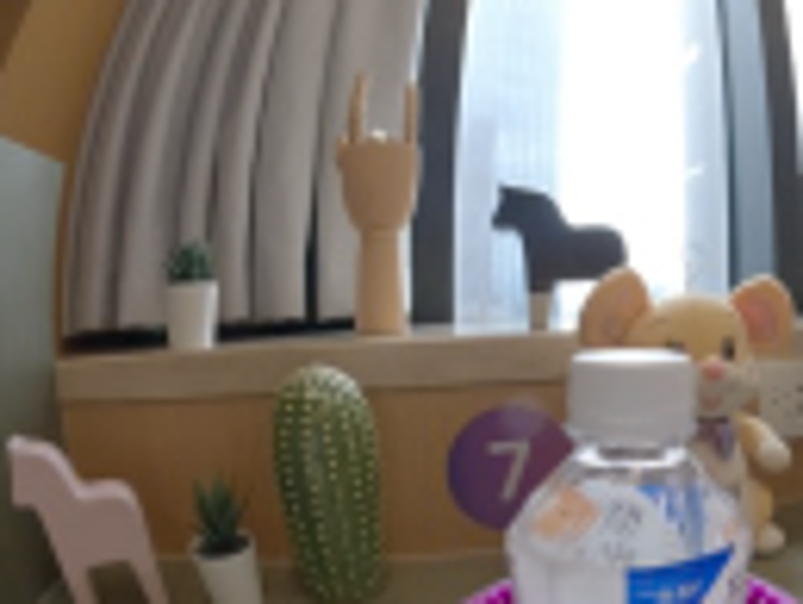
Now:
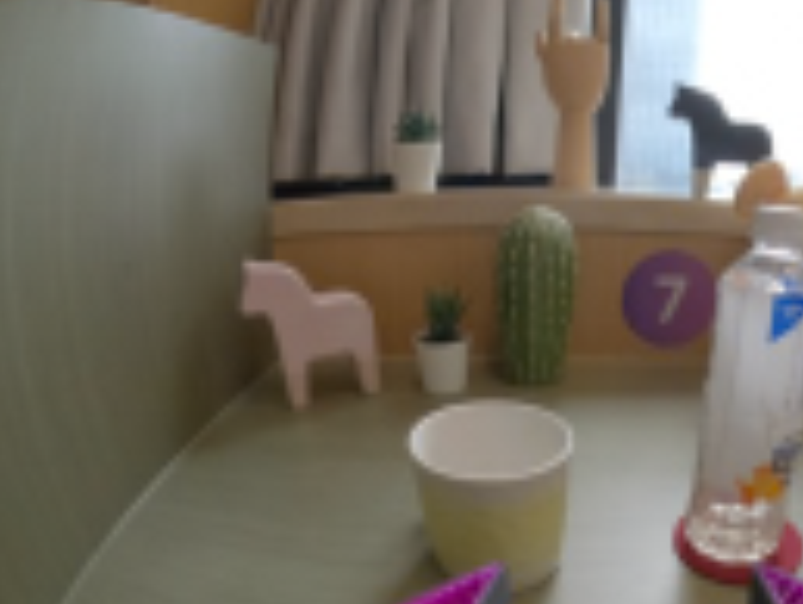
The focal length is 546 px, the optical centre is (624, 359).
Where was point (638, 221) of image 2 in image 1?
[456, 370]
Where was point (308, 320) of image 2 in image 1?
[76, 518]
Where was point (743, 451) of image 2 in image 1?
out of view
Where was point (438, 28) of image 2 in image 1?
[244, 143]
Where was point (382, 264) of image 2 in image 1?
[162, 443]
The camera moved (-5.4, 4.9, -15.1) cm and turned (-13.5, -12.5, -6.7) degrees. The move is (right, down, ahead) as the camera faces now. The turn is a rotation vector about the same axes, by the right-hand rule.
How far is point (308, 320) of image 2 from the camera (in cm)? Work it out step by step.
Match in image 1: (76, 518)
Lens distortion: too large to triangulate
Depth ≈ 47.2 cm
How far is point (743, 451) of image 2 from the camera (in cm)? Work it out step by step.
Match in image 1: out of view, so can't triangulate
Depth ≈ 29.3 cm
